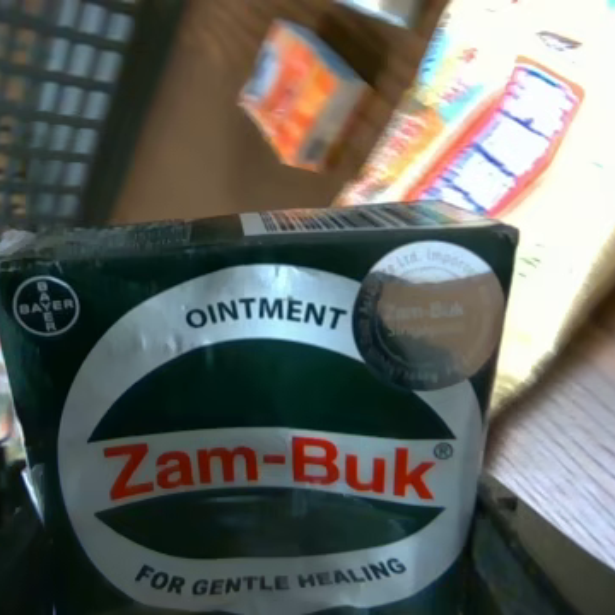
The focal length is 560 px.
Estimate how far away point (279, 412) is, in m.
0.07
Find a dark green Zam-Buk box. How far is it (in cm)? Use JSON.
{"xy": [250, 352], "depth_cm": 6.5}
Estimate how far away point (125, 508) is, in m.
0.07
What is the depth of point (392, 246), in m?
0.06
